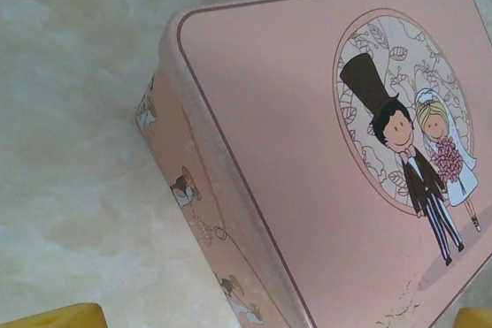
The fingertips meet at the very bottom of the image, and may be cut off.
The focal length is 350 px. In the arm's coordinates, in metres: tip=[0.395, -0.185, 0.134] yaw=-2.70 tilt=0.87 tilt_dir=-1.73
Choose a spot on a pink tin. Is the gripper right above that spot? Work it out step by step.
Pink tin: pixel (336, 135)
Going straight down, the gripper lands at: (159, 298)
Offset right in the picture ≈ 0.050 m
Offset up in the picture ≈ 0.076 m
Picture right, in the arm's axes = (cos(yaw), sin(yaw)) = (cos(-2.70), sin(-2.70)) = (-0.904, -0.427)
Picture up, in the arm's axes = (-sin(yaw), cos(yaw)) = (0.427, -0.904)
Move = offset right × picture right + offset up × picture up = 0.050 × (-0.904, -0.427) + 0.076 × (0.427, -0.904) = (-0.013, -0.090) m
Goal = tip + move = (0.395, -0.185) + (-0.013, -0.090) = (0.382, -0.275) m
Distance to move = √((-0.013)² + (-0.090)²) = 0.091 m
Lined up (within 0.02 m)? 0.091 ≥ 0.02, so no
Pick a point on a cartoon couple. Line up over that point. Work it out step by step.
Cartoon couple: pixel (454, 179)
Going straight down, the gripper lands at: (159, 298)
Offset right in the picture ≈ 0.139 m
Offset up in the picture ≈ 0.068 m
Picture right, in the arm's axes = (cos(yaw), sin(yaw)) = (cos(-2.70), sin(-2.70)) = (-0.904, -0.427)
Picture up, in the arm's axes = (-sin(yaw), cos(yaw)) = (0.427, -0.904)
Move = offset right × picture right + offset up × picture up = 0.139 × (-0.904, -0.427) + 0.068 × (0.427, -0.904) = (-0.097, -0.121) m
Goal = tip + move = (0.395, -0.185) + (-0.097, -0.121) = (0.298, -0.306) m
Distance to move = √((-0.097)² + (-0.121)²) = 0.155 m
Lined up to begin with (within 0.02 m)? 0.155 ≥ 0.02, so no
